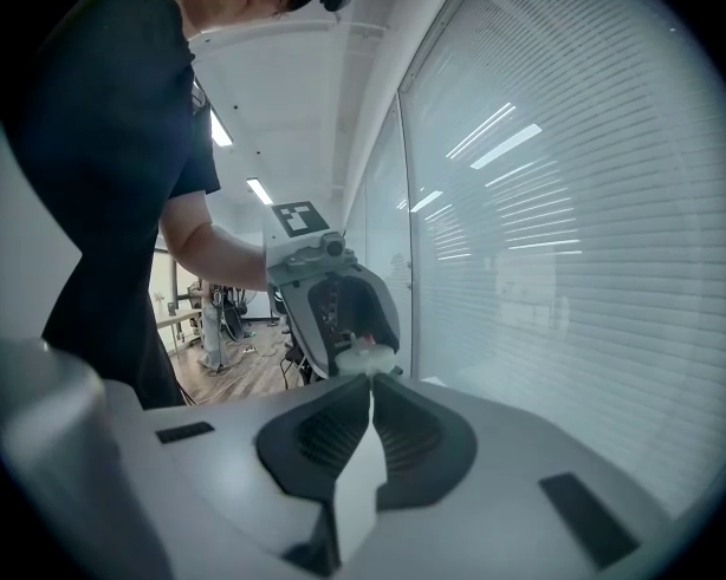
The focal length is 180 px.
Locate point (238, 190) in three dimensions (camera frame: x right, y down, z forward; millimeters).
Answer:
(-3161, -2484, 3657)

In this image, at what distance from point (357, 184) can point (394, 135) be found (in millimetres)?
1415

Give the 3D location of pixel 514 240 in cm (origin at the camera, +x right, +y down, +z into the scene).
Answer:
(36.1, -11.8, 33.7)

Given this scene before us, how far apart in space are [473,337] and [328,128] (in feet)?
10.434

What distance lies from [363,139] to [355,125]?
0.953 metres

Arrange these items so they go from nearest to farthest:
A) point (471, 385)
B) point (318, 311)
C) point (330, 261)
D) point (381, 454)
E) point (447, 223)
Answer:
point (318, 311) < point (330, 261) < point (381, 454) < point (471, 385) < point (447, 223)

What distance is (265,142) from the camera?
2.344 metres

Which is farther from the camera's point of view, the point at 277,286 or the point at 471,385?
the point at 471,385

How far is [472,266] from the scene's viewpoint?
48.7 cm

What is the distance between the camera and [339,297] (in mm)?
195

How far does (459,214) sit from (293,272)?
0.565 m

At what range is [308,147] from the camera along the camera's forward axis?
2.653 m

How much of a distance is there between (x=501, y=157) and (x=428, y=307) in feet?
1.977

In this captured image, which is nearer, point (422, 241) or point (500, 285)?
point (500, 285)

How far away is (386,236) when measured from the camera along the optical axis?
122.1 cm

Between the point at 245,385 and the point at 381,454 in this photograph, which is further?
the point at 245,385

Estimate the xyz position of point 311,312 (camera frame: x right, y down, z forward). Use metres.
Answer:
(-0.044, 0.019, 0.150)

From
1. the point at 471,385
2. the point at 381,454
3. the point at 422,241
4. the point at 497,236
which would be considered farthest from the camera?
the point at 422,241

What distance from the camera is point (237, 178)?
318.5cm

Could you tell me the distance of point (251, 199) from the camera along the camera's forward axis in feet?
13.712

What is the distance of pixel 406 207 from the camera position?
0.867 metres

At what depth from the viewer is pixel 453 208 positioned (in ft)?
1.776

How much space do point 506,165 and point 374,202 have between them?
1309 mm
